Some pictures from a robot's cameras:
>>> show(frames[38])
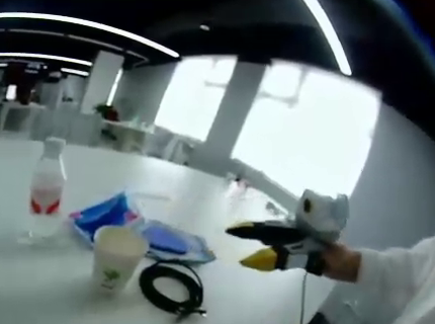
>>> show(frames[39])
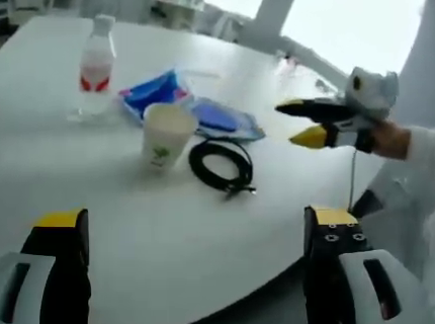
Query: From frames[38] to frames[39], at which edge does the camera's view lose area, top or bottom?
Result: Top
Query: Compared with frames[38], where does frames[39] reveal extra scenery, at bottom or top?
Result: Bottom
